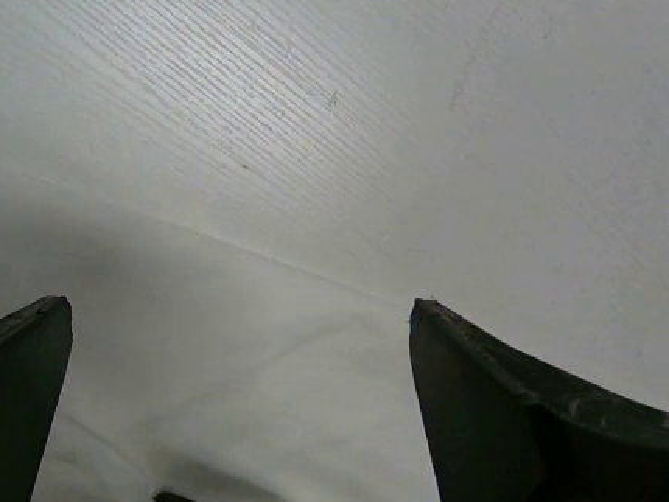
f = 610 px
**What's the 3D distance the surface at (41, 72) to the surface at (249, 11), in cm? No need to be exact.**
Approx. 9cm.

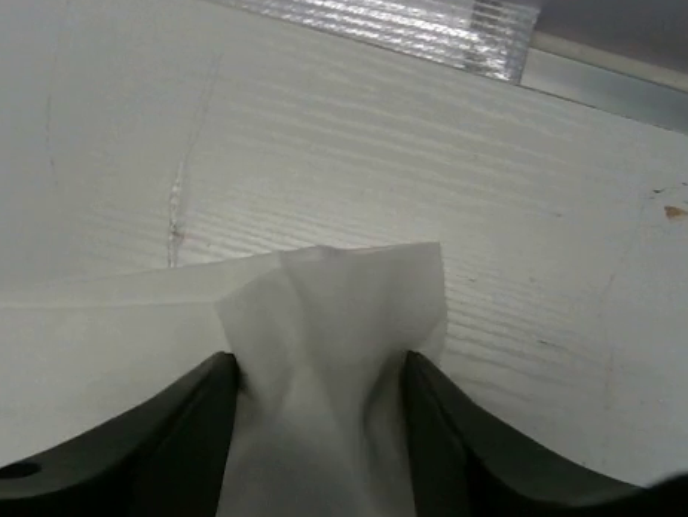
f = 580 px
**What's the 3D distance the surface at (193, 21) to the surface at (69, 250), in cm? No need to be exact.**
Approx. 7cm.

